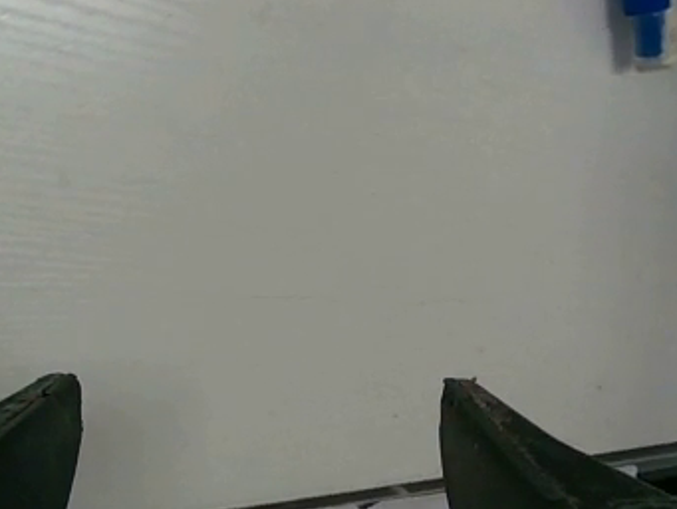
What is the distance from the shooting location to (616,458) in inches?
19.39

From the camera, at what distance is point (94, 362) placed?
0.280 m

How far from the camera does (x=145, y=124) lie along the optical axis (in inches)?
10.98

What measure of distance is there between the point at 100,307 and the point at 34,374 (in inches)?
1.31

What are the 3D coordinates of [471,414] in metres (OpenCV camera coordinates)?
(0.021, 0.026, 0.125)

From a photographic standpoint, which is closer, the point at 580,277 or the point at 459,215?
the point at 459,215

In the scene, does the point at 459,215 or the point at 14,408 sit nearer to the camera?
the point at 14,408

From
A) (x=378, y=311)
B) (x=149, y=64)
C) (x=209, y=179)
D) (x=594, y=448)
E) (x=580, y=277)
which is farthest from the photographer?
(x=594, y=448)

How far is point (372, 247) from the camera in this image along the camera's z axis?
1.145 feet

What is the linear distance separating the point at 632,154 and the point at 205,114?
262 millimetres

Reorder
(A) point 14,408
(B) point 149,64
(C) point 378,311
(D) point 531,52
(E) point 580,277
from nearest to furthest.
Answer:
(A) point 14,408, (B) point 149,64, (C) point 378,311, (D) point 531,52, (E) point 580,277

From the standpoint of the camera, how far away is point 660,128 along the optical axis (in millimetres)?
459

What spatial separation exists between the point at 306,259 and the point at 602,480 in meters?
0.241

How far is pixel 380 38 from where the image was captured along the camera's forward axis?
1.095ft

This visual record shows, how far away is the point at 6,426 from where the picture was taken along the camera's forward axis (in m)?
0.109

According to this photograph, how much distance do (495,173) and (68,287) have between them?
0.697 ft

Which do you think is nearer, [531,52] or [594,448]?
[531,52]

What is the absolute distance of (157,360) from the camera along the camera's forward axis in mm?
296

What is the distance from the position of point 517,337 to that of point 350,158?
0.485 ft

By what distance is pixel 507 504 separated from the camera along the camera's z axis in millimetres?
103

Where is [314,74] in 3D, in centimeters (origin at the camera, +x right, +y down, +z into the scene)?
(-1.0, -7.2, 31.7)

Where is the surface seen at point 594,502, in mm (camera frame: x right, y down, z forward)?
(28, 27, 86)

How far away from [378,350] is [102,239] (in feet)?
0.467
